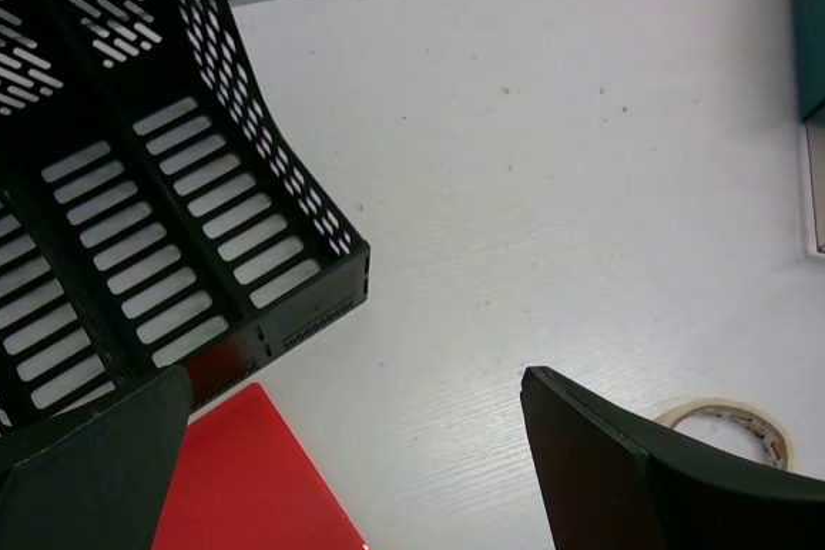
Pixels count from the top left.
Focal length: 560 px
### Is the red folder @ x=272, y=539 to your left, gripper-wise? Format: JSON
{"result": true}

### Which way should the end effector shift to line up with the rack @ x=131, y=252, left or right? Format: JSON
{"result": "left"}

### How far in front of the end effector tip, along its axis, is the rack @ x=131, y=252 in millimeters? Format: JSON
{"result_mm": 225}

